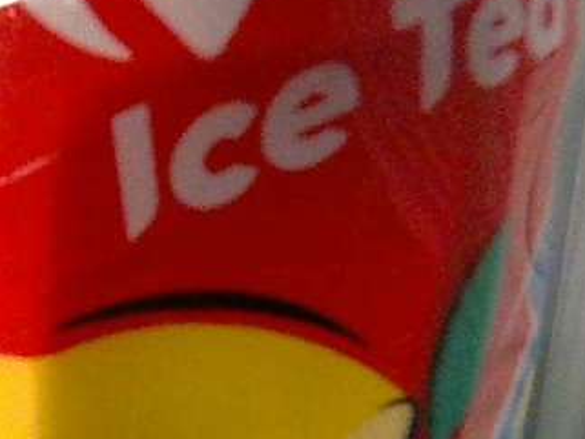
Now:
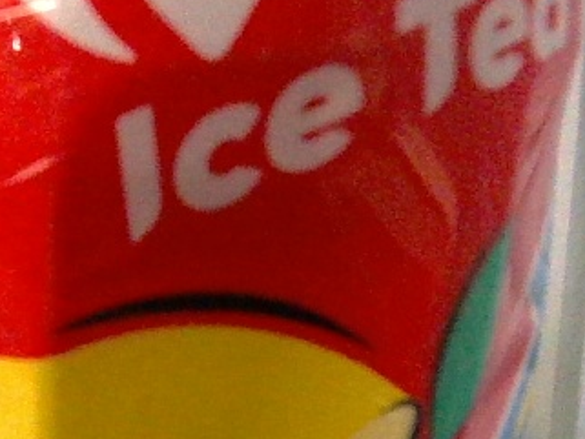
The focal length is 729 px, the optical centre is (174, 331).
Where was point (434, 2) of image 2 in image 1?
moved
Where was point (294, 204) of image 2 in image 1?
moved
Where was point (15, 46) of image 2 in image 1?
moved
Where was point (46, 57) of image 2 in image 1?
moved
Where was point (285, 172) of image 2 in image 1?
moved
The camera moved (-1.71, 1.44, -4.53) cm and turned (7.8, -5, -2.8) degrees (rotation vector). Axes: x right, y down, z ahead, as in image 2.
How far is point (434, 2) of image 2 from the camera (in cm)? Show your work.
In image 1: it moved, so can't triangulate
Estimated depth ≈ 5.3 cm
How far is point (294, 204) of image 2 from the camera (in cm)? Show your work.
In image 1: it moved, so can't triangulate
Estimated depth ≈ 5.4 cm
